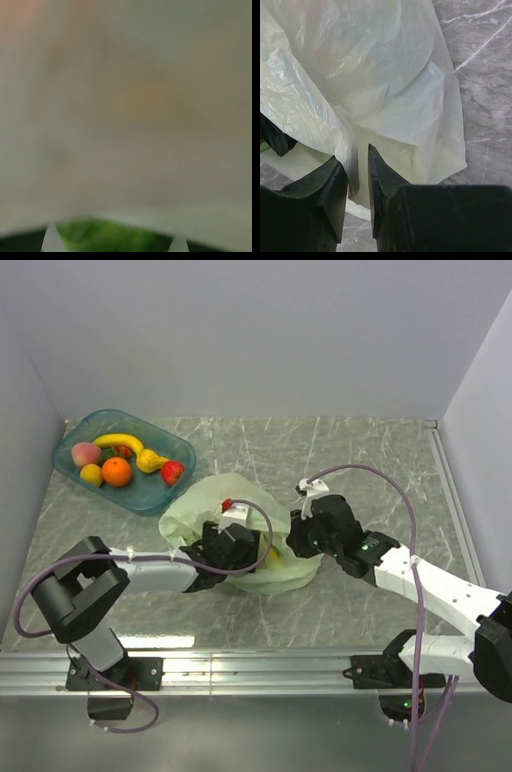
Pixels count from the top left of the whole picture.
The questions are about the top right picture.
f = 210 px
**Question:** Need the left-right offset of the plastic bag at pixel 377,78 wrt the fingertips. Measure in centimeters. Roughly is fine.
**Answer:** 2 cm to the right

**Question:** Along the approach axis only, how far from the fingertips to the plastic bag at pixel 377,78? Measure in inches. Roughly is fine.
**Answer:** ~4 in

